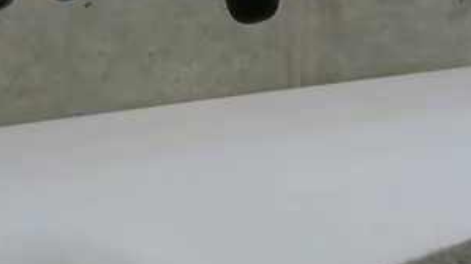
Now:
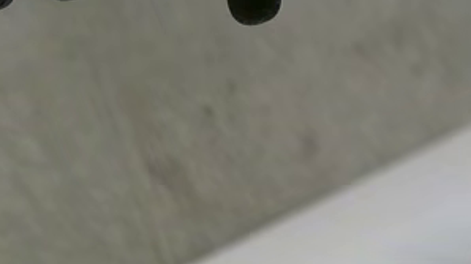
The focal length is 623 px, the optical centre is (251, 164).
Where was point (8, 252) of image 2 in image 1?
[156, 7]
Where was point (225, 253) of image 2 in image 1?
[351, 84]
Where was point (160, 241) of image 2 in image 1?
[294, 51]
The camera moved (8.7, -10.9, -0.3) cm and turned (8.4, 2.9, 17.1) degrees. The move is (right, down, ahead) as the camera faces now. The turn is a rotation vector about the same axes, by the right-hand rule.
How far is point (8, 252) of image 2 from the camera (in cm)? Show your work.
In image 1: (156, 7)
Lens distortion: small
With the camera's turn undone = (156, 7) rotated by (-8.4, -2.9, -17.1) degrees = (98, 138)
Disparity in y = 138 - 252 = -114 px
Pixels from centre = 138 - 164 = -26 px
Depth = (focal length * move down - pixels from centre * move ahead) / disparity = (623 * (-10.9) - (-26) * (-0.3)) / (-114) = (-6790.7 - 7.8) / (-114) = -6798.5 / (-114) = 59.6 cm
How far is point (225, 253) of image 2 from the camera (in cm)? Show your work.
In image 1: (351, 84)
Lens distortion: small
With the camera's turn undone = (351, 84) rotated by (-8.4, -2.9, -17.1) degrees = (304, 154)
Disparity in y = 154 - 253 = -99 px
Pixels from centre = 154 - 164 = -10 px
Depth = (focal length * move down - pixels from centre * move ahead) / disparity = (623 * (-10.9) - (-10) * (-0.3)) / (-99) = (-6790.7 - 3) / (-99) = -6793.7 / (-99) = 68.6 cm
